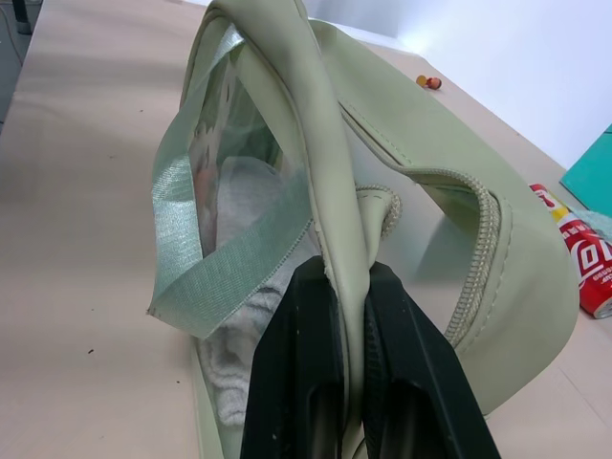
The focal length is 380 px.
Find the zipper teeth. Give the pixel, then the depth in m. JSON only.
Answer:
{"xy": [490, 238], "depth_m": 0.082}

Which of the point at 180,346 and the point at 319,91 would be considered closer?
the point at 319,91

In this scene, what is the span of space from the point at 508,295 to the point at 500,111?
781 millimetres

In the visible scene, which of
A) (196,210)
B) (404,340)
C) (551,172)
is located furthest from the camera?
(551,172)

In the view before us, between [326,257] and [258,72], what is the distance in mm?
71

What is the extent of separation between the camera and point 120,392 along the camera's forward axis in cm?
18.9

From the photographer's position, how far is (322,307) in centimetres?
6.9

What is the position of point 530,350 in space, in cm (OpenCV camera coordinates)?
(5.9, 3.1, 9.7)

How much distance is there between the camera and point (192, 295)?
0.134m

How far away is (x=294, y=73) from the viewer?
10.1 centimetres

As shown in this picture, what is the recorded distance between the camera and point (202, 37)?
0.162m

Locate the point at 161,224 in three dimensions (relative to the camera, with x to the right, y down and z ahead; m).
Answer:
(-0.064, -0.002, 0.174)

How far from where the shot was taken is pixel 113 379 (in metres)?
0.192

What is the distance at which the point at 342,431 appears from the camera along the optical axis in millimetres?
65

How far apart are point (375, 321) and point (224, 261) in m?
0.073

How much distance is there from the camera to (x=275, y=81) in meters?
0.110

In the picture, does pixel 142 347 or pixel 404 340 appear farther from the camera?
pixel 142 347

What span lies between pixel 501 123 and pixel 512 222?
746 mm
